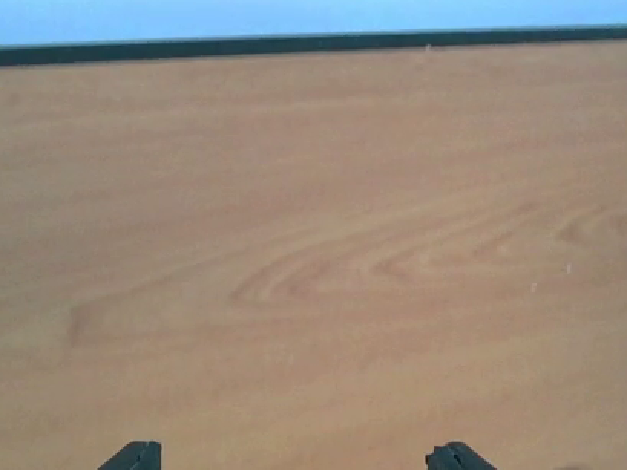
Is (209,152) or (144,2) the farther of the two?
(144,2)

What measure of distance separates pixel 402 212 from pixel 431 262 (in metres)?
0.041

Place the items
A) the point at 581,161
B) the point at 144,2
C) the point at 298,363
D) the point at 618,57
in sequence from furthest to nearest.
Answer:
the point at 618,57, the point at 581,161, the point at 144,2, the point at 298,363

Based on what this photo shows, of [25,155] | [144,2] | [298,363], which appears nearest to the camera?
[298,363]

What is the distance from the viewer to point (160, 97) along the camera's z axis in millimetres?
420

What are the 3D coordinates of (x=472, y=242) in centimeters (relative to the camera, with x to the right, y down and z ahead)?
(10.8, 0.5, 41.2)

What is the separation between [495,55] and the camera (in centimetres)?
52.8

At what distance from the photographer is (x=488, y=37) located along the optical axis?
0.558m

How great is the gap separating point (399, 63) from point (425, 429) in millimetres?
296

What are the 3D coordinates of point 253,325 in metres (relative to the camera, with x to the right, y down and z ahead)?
(-0.035, 0.052, 0.343)

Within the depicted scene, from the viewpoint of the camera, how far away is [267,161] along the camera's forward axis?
1.344 ft

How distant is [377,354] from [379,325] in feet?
0.062

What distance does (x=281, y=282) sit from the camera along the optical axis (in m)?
0.363

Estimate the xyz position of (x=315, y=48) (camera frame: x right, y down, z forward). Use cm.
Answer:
(0.1, -15.2, 49.5)

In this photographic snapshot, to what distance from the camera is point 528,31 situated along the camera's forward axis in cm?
57.8

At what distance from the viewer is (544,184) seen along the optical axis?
0.458 m

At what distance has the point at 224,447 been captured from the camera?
30.3 centimetres

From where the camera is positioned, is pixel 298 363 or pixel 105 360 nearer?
pixel 105 360

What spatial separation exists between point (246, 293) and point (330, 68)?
0.690 feet

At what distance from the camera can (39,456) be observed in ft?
0.919

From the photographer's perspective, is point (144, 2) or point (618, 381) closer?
point (618, 381)

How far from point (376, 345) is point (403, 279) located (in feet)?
0.169

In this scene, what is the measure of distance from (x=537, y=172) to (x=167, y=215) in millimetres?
278
